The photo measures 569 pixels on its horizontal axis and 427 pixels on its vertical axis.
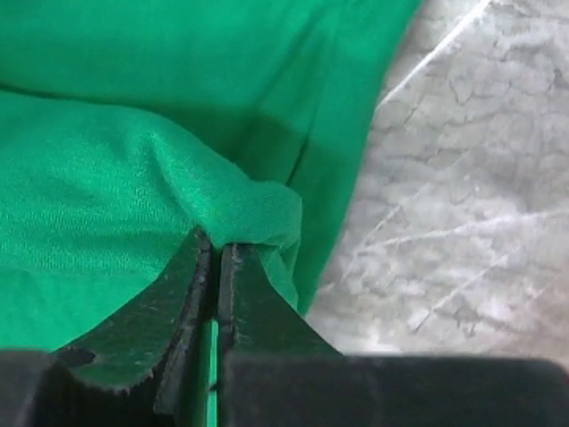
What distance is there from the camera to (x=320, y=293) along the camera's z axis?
0.254 m

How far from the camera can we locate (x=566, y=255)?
0.239 meters

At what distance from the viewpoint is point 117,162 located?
14.4cm

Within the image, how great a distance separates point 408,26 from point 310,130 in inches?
1.94

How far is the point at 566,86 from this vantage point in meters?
0.214

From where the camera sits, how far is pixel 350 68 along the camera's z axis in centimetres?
19.5

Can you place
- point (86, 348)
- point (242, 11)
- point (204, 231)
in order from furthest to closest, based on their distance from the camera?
point (242, 11)
point (204, 231)
point (86, 348)

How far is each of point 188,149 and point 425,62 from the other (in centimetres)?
10.6

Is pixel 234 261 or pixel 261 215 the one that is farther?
pixel 261 215

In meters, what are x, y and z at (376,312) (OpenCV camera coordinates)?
(0.037, 0.039, 0.256)

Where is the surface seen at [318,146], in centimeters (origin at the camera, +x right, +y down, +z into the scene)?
(1.1, -2.2, 20.7)

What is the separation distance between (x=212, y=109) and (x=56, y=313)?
9.4 centimetres

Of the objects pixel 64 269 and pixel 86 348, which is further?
pixel 64 269

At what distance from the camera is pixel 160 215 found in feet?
0.479

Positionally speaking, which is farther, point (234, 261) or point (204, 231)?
point (204, 231)

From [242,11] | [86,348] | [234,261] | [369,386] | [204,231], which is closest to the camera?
[369,386]

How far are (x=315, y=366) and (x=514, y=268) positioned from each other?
0.226m

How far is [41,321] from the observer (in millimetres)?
228

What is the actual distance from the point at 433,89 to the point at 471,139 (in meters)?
0.023

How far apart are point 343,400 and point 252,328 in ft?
0.181

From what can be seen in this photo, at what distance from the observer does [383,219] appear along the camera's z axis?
0.239m

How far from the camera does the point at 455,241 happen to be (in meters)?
0.240

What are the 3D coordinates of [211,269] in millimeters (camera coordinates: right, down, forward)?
(-14, 10, 117)
